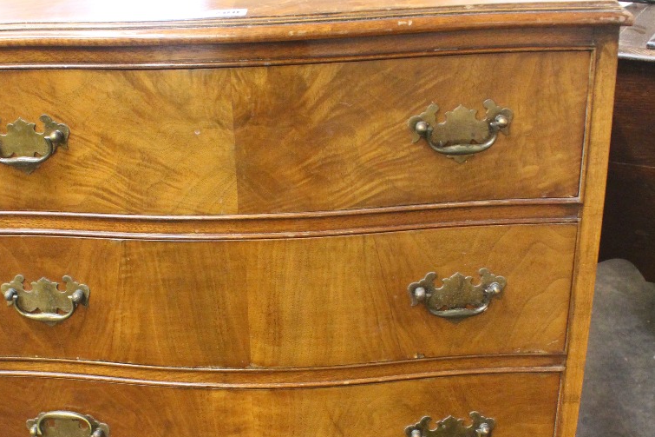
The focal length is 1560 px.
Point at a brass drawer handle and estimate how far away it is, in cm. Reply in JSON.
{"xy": [461, 129], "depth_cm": 130.6}
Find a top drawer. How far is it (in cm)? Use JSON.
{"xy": [253, 135], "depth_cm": 131.1}
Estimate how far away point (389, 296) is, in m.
1.374
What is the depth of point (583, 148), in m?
1.319
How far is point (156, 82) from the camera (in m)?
1.299
